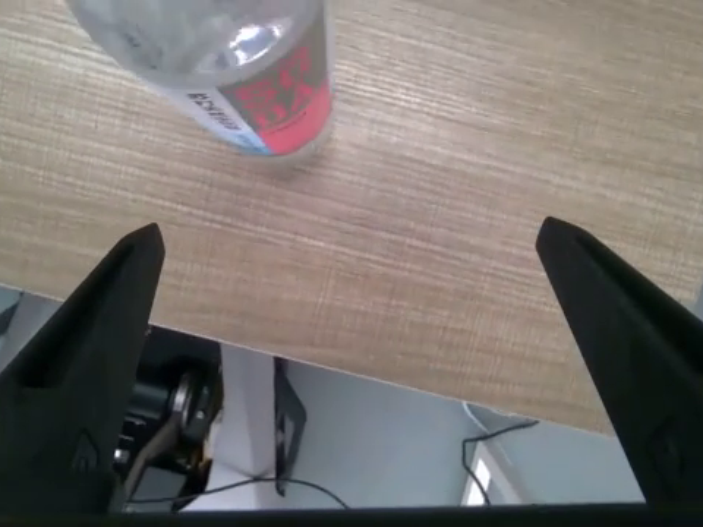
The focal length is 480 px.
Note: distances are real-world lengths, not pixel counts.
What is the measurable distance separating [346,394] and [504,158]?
83.4 cm

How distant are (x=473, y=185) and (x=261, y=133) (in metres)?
0.135

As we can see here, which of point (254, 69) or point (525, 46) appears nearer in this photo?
point (254, 69)

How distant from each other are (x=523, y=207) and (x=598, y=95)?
0.065 metres

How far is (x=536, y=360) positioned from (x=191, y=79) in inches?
8.99

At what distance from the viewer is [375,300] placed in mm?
254

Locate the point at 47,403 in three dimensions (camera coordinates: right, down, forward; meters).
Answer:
(-0.047, 0.022, 0.070)

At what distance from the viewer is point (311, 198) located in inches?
9.75

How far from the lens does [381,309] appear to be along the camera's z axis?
0.837ft

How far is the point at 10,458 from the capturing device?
6.2cm

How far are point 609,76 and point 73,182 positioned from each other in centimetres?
27.8

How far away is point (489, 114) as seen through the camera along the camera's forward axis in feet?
0.815

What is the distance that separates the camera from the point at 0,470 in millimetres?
60

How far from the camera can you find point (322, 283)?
0.827 feet

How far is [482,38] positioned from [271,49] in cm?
18.0

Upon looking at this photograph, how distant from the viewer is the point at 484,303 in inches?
10.16

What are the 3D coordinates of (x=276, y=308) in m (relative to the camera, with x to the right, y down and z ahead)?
(-0.040, 0.024, 0.252)

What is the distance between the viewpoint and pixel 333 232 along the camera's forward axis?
0.820 ft

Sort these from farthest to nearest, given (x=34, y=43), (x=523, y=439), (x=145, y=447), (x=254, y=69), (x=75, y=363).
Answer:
(x=523, y=439) > (x=145, y=447) > (x=34, y=43) > (x=254, y=69) > (x=75, y=363)

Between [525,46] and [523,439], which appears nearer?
[525,46]

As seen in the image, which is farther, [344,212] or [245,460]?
[245,460]

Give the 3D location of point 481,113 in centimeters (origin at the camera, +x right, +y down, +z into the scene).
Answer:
(6.5, -7.6, 24.8)

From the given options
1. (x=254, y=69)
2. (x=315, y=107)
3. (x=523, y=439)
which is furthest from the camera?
(x=523, y=439)
